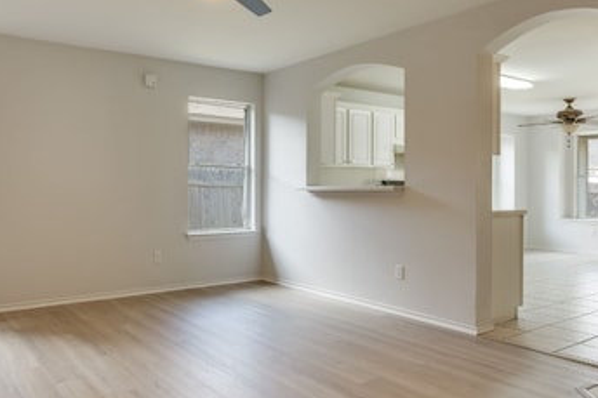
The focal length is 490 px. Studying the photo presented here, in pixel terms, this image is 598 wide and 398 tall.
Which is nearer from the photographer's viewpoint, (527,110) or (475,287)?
(475,287)

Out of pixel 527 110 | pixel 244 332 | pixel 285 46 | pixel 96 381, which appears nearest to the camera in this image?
pixel 96 381

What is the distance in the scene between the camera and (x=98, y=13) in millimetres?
3691

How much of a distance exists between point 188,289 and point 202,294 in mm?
285

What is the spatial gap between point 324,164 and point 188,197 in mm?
1605

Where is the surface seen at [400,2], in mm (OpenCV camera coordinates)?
(738, -1497, 3878)

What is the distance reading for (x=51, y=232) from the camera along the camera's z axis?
442cm

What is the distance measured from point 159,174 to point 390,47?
8.67 ft

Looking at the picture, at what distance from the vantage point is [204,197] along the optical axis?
5.64m

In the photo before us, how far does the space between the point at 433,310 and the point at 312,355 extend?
4.53ft

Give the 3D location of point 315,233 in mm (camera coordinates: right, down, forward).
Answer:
(139, 376, 5454)

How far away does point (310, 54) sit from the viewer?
5.29 metres

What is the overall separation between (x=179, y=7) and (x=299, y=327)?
108 inches

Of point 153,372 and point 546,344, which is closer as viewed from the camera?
point 153,372

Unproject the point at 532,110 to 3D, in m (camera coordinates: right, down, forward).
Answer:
(4.03, -1.59, 9.51)

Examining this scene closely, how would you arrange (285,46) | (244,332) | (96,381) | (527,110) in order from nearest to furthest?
(96,381), (244,332), (285,46), (527,110)

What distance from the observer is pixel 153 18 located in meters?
3.88

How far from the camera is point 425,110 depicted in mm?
4417

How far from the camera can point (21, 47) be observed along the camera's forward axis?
4.20 meters

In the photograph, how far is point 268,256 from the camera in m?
6.07

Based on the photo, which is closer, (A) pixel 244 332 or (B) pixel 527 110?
(A) pixel 244 332

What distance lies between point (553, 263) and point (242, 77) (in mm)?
5667

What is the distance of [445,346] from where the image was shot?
3796 millimetres
